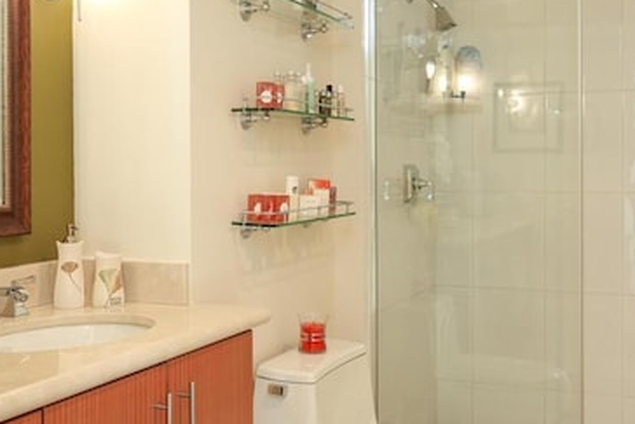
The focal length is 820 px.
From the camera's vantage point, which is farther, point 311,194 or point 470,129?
point 470,129

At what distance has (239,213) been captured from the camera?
2309 millimetres

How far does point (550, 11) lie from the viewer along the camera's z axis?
2921mm

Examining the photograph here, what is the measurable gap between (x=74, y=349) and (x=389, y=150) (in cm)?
171

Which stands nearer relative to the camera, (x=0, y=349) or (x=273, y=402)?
(x=0, y=349)

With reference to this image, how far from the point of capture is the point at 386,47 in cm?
300

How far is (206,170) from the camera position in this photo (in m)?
2.16

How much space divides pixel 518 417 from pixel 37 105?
2.02 metres

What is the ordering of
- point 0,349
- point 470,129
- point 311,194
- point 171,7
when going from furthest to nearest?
1. point 470,129
2. point 311,194
3. point 171,7
4. point 0,349

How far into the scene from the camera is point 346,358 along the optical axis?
248 centimetres

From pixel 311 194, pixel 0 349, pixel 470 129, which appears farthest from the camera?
pixel 470 129

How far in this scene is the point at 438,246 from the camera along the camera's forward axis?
123 inches

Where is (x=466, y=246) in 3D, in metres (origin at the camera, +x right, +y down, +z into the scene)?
(0.56, 0.13, 3.09)

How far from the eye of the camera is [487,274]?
3.07 meters

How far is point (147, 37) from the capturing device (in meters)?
2.11

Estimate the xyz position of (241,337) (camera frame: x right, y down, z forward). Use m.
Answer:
(-0.17, 0.28, 1.87)

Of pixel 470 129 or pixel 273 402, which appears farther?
pixel 470 129

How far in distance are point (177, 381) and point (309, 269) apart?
3.92 feet

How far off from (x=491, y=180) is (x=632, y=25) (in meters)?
0.98

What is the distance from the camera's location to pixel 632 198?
11.1 ft

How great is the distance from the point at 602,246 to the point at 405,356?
1.03m

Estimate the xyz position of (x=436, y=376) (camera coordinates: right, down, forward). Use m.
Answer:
(0.46, 0.63, 3.16)

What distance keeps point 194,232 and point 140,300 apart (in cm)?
22
